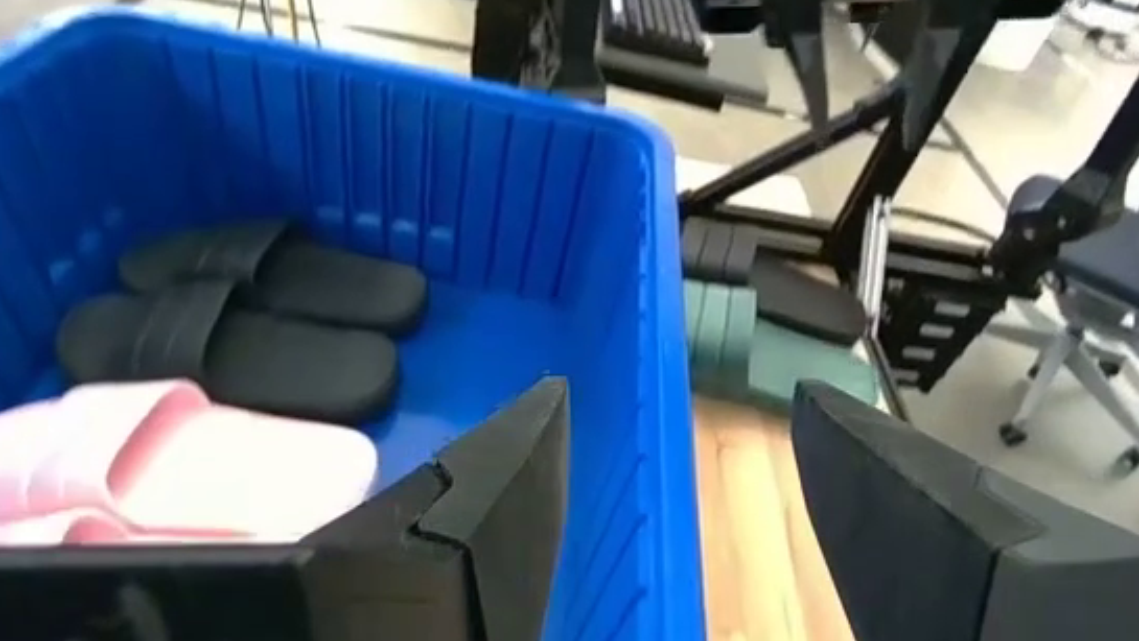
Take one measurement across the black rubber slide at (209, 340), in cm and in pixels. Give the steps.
Real span ~ 22.8 cm
Opposite edges: (66, 318), (396, 371)
Span in pixels = sqrt((396 - 66)**2 + (371 - 318)**2) = 334 px
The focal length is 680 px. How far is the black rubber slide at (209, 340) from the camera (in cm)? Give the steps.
Depth = focal length * real span / span in pixels = 680 * 22.8 / 334 = 46.4 cm
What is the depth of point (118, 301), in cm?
48.7
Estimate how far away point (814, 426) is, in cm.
9.6
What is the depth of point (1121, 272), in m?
1.554
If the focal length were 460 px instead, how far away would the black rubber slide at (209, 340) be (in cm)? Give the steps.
Depth = focal length * real span / span in pixels = 460 * 22.8 / 334 = 31.4 cm
